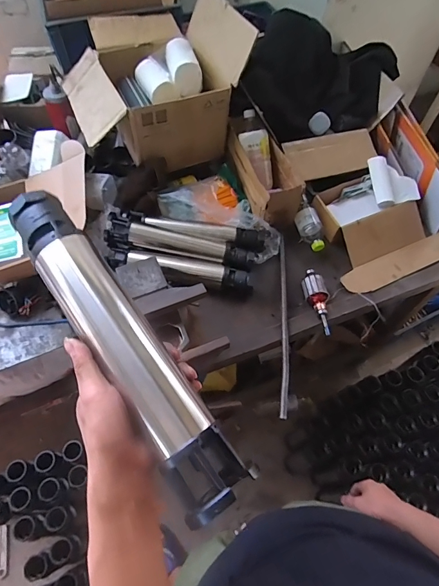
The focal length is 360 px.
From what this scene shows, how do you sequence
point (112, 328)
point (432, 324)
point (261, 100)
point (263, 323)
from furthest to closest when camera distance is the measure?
point (432, 324) > point (261, 100) > point (263, 323) > point (112, 328)

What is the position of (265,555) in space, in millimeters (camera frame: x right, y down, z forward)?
(54, 307, 421)

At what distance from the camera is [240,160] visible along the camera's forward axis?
976mm

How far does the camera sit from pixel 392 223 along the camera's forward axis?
997 mm

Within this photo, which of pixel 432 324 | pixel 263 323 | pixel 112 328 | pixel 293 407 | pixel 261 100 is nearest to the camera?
pixel 112 328

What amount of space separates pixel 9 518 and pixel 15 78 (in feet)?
4.316

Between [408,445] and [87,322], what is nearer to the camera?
[87,322]

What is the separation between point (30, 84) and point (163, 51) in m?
0.473

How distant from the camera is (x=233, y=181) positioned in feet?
3.324

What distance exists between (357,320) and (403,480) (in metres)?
0.574

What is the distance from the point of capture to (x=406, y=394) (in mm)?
1187

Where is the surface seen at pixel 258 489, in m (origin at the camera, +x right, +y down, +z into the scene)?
(0.143, 0.724, 1.331)

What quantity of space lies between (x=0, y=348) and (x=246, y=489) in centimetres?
97.2

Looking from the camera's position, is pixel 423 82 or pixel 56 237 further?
pixel 423 82

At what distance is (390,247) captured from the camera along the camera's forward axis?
100.3 centimetres

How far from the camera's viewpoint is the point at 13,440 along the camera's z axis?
53.23 inches

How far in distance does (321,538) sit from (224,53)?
101.6 centimetres

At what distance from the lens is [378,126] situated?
1.096 meters

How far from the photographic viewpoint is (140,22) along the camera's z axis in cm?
103.8

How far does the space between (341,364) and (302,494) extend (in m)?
0.519

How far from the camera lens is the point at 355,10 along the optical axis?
4.302 ft

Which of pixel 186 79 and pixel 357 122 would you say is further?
pixel 357 122

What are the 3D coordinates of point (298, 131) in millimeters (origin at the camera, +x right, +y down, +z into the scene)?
(227, -467, 1047)
